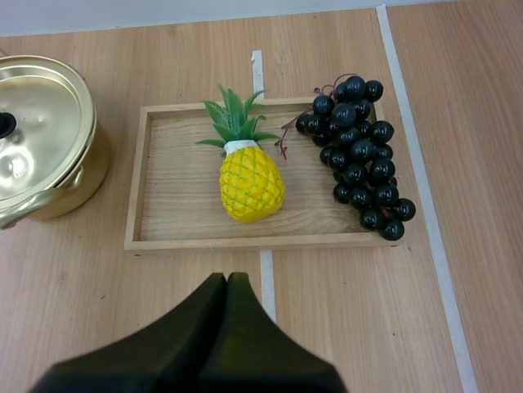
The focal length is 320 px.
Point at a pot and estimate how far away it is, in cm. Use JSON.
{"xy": [55, 151], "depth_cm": 28.1}
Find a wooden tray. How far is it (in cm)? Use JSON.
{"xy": [176, 212], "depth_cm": 32.3}
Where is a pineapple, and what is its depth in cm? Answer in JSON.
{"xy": [251, 182], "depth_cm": 26.6}
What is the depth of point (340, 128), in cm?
29.6
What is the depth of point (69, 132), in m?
0.288
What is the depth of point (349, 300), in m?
0.293
